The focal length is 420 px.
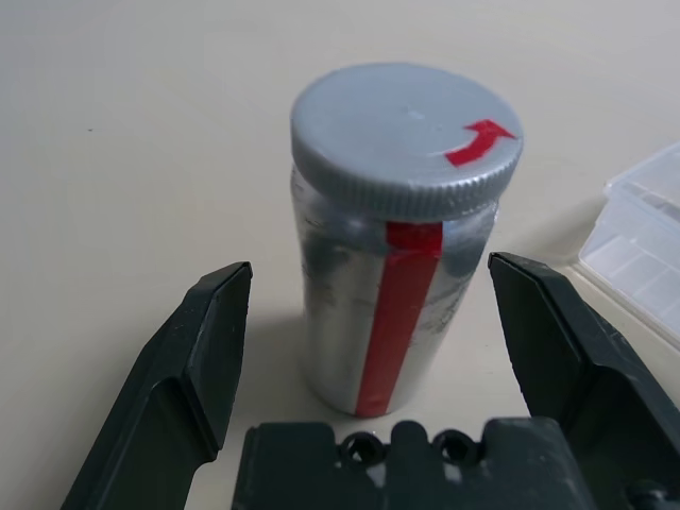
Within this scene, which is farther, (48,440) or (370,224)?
(48,440)

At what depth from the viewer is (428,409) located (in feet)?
0.551

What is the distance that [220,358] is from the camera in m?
0.095

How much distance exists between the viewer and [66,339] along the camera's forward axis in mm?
174

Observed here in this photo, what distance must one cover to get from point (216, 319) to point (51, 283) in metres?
0.145

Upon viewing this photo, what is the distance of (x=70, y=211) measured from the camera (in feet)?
0.727

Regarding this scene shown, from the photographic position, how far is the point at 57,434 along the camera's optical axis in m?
0.150

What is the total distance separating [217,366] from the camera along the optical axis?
0.304 ft

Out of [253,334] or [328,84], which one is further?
[253,334]

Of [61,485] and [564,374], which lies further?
[61,485]

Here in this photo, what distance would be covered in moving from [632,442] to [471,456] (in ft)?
0.104

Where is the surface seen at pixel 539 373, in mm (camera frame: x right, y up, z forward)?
(45, -26, 94)

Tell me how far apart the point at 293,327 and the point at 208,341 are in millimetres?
98

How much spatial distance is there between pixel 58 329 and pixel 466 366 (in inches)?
6.96

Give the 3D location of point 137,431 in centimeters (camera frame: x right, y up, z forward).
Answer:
(-3.3, -2.9, 6.8)

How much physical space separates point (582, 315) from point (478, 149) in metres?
0.042

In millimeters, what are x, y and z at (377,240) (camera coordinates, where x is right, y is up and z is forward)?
(7, 3, 79)

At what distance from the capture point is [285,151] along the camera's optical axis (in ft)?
0.893

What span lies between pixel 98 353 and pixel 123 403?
11.8cm

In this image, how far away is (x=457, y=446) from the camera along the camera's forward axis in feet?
0.208

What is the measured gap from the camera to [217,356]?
0.093 m
